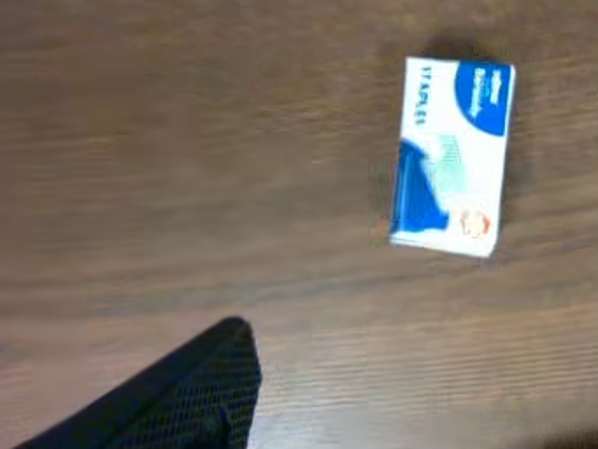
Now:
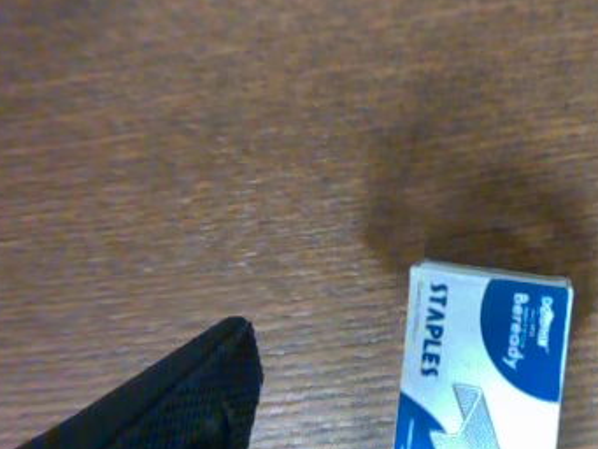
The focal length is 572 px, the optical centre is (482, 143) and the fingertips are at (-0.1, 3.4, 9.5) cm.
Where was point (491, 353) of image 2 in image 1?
[460, 107]
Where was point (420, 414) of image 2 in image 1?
[414, 149]
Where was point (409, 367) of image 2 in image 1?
[406, 120]
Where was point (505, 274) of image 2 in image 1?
[471, 60]
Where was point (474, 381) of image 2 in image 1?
[450, 130]
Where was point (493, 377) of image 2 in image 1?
[462, 123]
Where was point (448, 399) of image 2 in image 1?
[432, 140]
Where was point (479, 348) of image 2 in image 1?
[453, 105]
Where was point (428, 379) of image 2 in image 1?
[419, 126]
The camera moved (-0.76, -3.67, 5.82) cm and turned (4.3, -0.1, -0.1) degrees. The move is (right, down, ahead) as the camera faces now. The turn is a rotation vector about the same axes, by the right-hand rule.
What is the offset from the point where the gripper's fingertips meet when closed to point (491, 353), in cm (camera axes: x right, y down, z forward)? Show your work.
In image 1: (460, 107)
Lens distortion: small
Without the rotation = (460, 107) rotated by (-4.3, 0.1, 0.1) degrees = (461, 150)
Parallax in y = 150 - 353 = -203 px
Pixels from centre = 150 - 143 = 7 px
Depth = (focal length * move down - pixels from centre * move ahead) / parallax = (572 * (-3.67) - 7 * 5.82) / (-203) = (-2099.24 - 40.74) / (-203) = -2139.98 / (-203) = 10.5 cm
Right of the camera = (x - centre x) * depth / focal length = (491 - 482) * 10.5 / 572 = 0.2 cm
Down from the camera = (y - centre y) * depth / focal length = (353 - 143) * 10.5 / 572 = 3.9 cm
Offset = (right, down, depth) - fingertips = (0.2, 3.9, 10.5) - (-0.1, 3.4, 9.5) = (0.3, 0.5, 1.0) cm
Between the fingers? maybe
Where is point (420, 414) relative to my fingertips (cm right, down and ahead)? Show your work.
In image 1: (414, 149)
Lens distortion: small
Without the rotation = (414, 149) rotated by (-4.3, 0.1, 0.1) degrees = (415, 192)
Parallax in y = 192 - 414 = -222 px
Pixels from centre = 192 - 143 = 49 px
Depth = (focal length * move down - pixels from centre * move ahead) / parallax = (572 * (-3.67) - 49 * 5.82) / (-222) = (-2099.24 - 285.18) / (-222) = -2384.42 / (-222) = 10.7 cm
Right of the camera = (x - centre x) * depth / focal length = (420 - 482) * 10.7 / 572 = -1.2 cm
Down from the camera = (y - centre y) * depth / focal length = (414 - 143) * 10.7 / 572 = 5.1 cm
Offset = (right, down, depth) - fingertips = (-1.2, 5.1, 10.7) - (-0.1, 3.4, 9.5) = (-1.1, 1.7, 1.2) cm
Between the fingers? no
